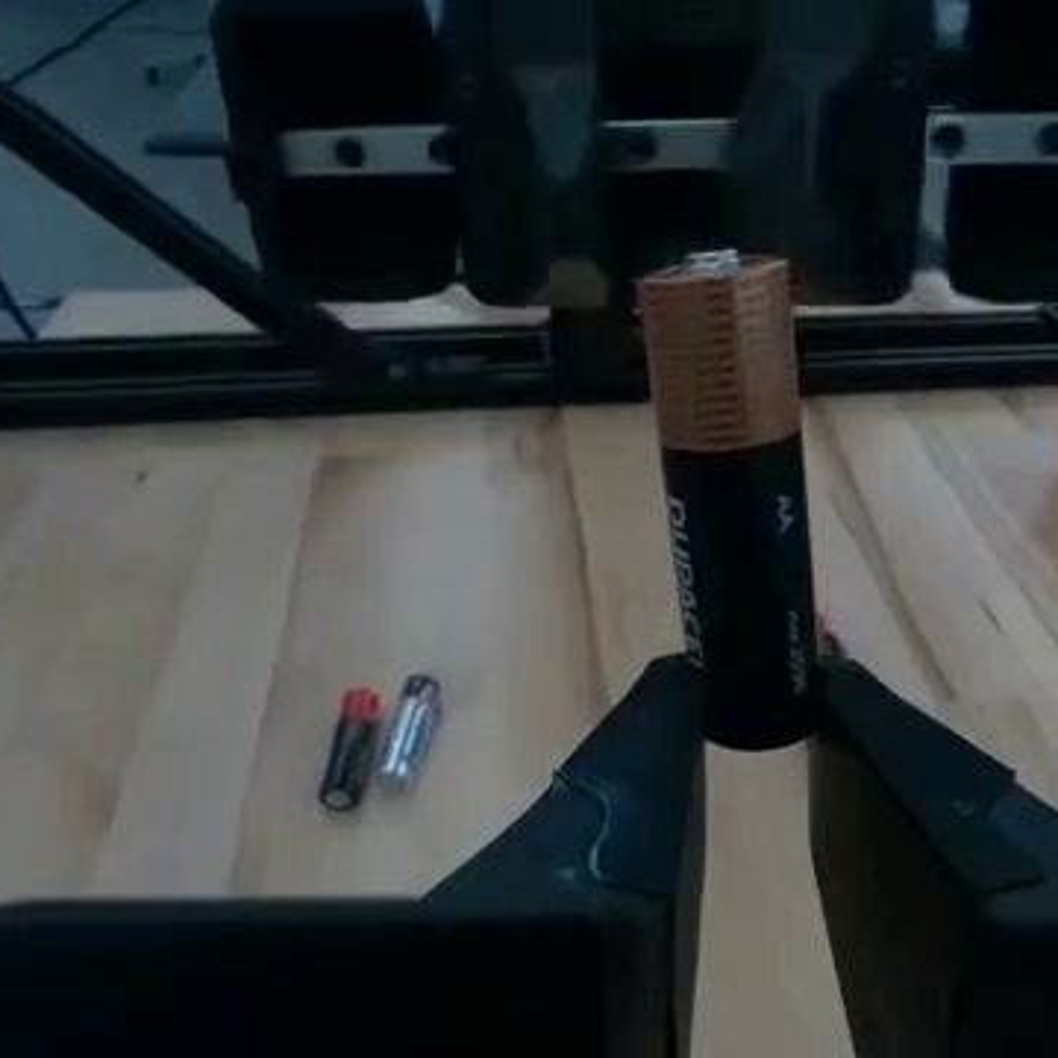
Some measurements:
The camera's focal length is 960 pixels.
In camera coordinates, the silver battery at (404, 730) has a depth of 35.9 cm.
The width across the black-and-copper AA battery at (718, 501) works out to 1.3 cm.
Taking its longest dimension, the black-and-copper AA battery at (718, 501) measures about 4.9 cm.
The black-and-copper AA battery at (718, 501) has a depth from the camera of 9.2 cm.
